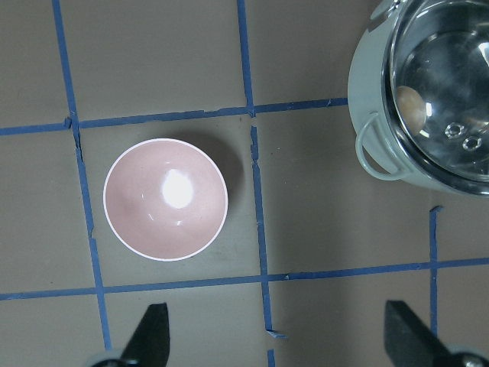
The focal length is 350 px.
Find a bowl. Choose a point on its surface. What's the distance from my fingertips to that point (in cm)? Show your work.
Where the fingertips would meet: at (274, 312), depth ≈ 16.0 cm
Bowl: at (165, 191), depth ≈ 48.4 cm
Ahead = object depth - fingertip depth = 48.4 - 16.0 = 32.4 cm
Right of the fingertips ≈ -12.3 cm
Down from the fingertips ≈ -4.8 cm
Distance = sqrt(ahead^2 + right^2 + down^2) = sqrt(32.4^2 + (-12.3)^2 + (-4.8)^2) = 35.0 cm
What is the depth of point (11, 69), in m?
0.469
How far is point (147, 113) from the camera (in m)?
0.475
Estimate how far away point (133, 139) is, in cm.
48.1
